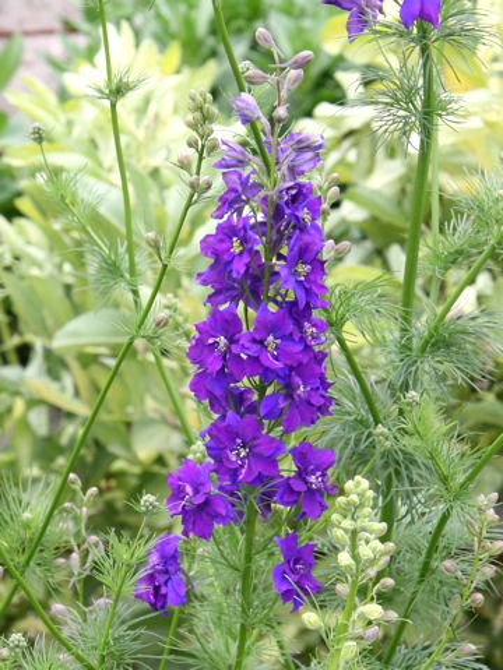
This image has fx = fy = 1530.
depth at the plant stem at column 418, row 183 (centimeters):
70.8
camera-to-individual purple floret at column 308, row 480 distance (centimeters):
64.3
the green leaf at column 92, row 331 z distance from camera (centimeters):
102.8
farther of the spot at pixel column 152, row 476 and the spot at pixel column 302, row 232:
spot at pixel column 152, row 476
depth at the delphinium flower at column 260, row 338 (centimeters):
61.5
the spot at pixel column 242, row 402 depth from viewpoint (centimeters):
64.6
camera range to the spot at pixel column 225, row 268 (centimeters):
63.5
distance the spot at pixel column 302, row 232 to the plant stem at column 418, row 183 (centimeters):
10.7
